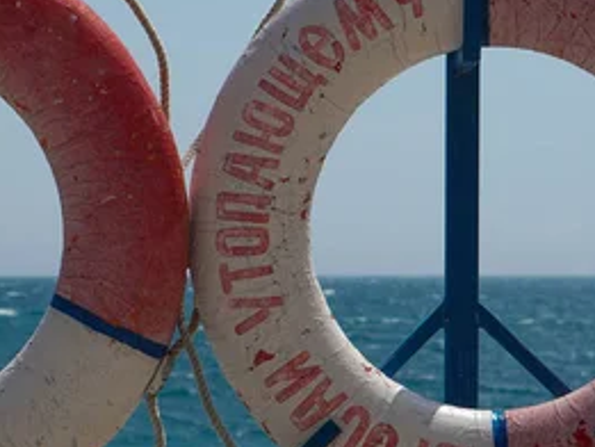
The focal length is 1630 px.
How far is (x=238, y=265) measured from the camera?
2.99 m

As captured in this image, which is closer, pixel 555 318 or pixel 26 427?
pixel 26 427

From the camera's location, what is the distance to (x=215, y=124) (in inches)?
119

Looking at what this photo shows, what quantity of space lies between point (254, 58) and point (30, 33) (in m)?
0.42

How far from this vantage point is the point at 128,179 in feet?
9.60

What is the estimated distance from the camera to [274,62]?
303cm

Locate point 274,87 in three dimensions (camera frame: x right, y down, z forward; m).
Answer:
(-0.04, -0.25, 3.02)

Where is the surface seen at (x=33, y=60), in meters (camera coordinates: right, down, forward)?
(-0.48, -0.30, 2.96)

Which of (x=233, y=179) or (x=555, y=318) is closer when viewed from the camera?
(x=233, y=179)

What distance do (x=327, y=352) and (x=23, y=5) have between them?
0.85 meters

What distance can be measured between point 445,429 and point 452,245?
38cm

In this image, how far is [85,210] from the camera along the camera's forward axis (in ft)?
9.67

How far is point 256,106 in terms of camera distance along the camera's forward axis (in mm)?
3012

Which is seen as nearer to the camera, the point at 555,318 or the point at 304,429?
the point at 304,429

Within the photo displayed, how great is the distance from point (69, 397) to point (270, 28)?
0.78 meters

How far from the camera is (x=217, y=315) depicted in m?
3.01

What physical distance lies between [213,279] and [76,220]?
0.28 m

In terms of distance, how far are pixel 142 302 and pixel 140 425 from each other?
14105 millimetres

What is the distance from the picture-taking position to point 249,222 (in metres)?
3.00

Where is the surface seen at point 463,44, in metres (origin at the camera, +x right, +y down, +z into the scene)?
(0.31, -0.33, 3.08)

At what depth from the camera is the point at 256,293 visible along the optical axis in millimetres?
3000
